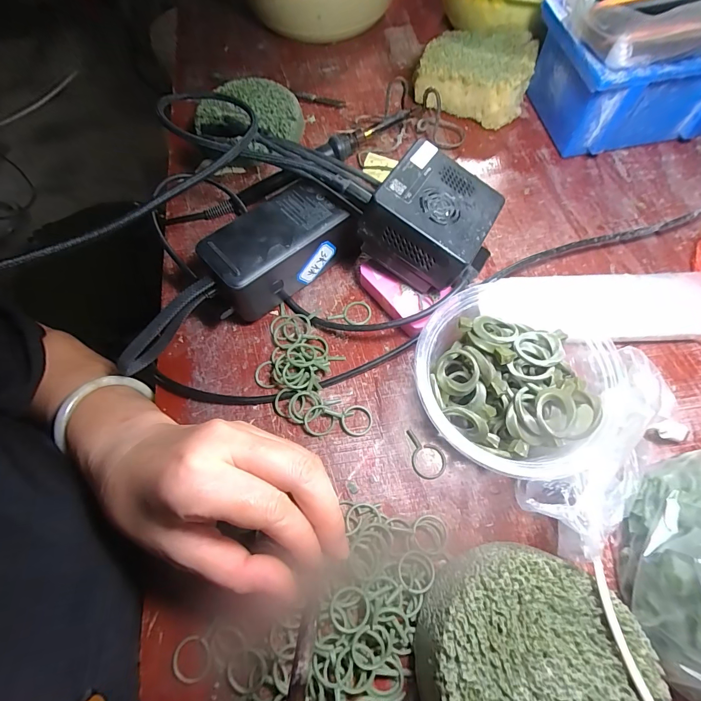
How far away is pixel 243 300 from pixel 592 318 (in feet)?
0.83

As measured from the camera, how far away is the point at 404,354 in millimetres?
282

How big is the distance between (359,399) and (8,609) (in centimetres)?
20.6

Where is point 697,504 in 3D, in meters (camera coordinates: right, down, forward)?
(0.182, 0.081, 0.196)

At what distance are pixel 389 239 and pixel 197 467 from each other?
18.0 cm

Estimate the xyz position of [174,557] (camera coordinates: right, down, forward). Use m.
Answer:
(-0.086, 0.101, 0.182)

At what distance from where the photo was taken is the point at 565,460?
0.637 feet

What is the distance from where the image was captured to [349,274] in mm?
317

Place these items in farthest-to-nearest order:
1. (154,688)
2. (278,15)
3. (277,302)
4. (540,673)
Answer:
(278,15), (277,302), (154,688), (540,673)

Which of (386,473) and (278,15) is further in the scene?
(278,15)

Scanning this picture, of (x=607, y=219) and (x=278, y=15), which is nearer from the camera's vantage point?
(x=607, y=219)

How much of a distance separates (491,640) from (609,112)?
0.40m

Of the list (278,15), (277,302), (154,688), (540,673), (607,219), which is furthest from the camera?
(278,15)

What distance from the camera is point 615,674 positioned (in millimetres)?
167

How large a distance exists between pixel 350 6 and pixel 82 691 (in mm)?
590

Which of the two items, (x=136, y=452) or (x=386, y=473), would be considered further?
(x=386, y=473)

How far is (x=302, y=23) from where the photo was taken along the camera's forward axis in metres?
0.42

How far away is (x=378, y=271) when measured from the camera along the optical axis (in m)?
0.29

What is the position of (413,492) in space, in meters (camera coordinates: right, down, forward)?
(0.042, 0.094, 0.246)

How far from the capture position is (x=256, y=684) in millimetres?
207

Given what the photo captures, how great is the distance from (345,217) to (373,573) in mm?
239

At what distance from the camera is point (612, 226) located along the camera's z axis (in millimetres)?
324

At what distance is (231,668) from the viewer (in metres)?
0.21
